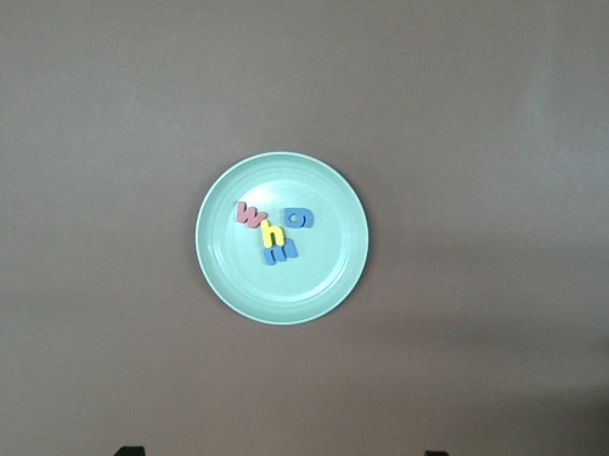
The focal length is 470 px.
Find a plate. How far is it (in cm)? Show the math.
Location: (282, 226)
Edge pixels: (282, 152), (282, 324)
Apparent size = 324 − 152 = 172 px
True size ≈ 19.9 cm
Distance = focal length × true size ÷ apparent size = 470 × 19.9 ÷ 172 = 54.4 cm
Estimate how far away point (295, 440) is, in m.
0.63
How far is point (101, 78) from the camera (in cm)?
52.9
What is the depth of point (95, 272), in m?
0.58
